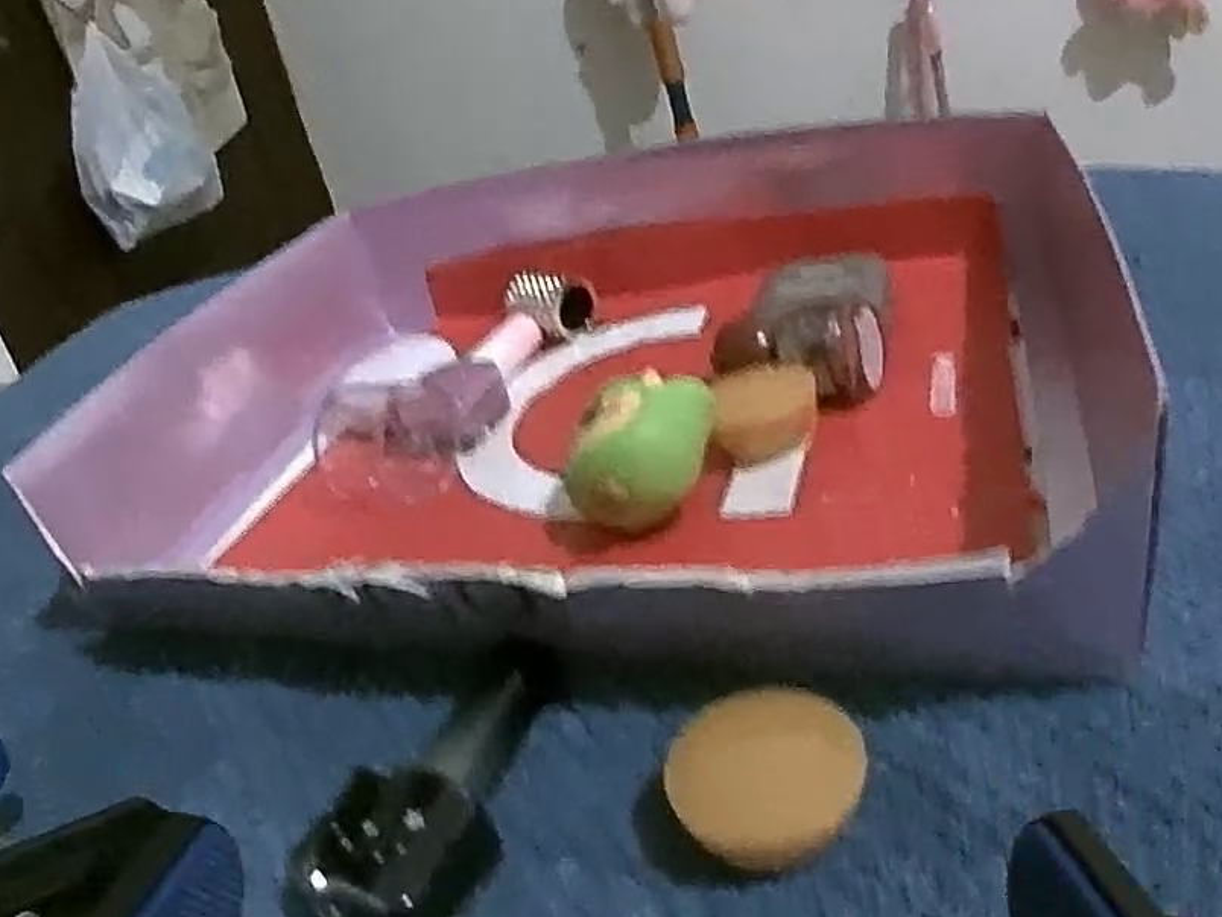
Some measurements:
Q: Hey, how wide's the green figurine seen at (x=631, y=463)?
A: 3.4 cm
